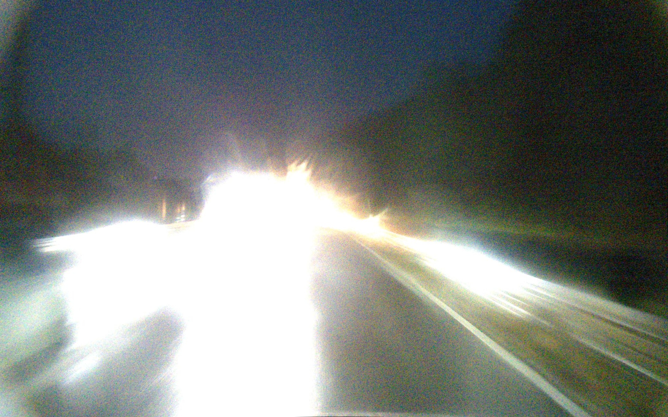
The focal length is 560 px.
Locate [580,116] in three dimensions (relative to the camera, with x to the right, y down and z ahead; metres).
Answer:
(10.34, -3.63, 24.15)

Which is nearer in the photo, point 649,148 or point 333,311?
point 333,311

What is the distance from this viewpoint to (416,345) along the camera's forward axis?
6.46m

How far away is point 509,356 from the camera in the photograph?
6.03 m

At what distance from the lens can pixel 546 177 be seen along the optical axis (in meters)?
18.6

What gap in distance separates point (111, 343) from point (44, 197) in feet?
27.3

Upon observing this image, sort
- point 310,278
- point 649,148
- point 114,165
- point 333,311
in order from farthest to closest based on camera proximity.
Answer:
point 114,165 > point 649,148 > point 310,278 > point 333,311

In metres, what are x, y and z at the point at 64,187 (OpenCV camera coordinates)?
(-6.89, -0.43, 14.10)

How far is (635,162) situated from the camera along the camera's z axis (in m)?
14.0

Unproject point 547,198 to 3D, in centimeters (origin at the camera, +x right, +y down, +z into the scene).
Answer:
(618, -17, 1669)

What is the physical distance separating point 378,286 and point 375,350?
5070mm

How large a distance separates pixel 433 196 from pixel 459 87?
17525mm

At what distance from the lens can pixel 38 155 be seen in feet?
41.4

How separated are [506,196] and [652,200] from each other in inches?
348

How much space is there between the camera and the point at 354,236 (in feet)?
100

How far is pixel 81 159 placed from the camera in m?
16.0

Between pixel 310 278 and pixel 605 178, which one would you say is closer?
pixel 310 278

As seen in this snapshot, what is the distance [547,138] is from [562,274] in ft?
47.0

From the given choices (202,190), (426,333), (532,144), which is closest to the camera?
(426,333)

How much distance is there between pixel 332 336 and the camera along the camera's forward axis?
6828 mm

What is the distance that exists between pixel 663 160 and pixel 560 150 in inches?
309

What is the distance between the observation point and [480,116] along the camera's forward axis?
997 inches

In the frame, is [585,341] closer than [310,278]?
Yes
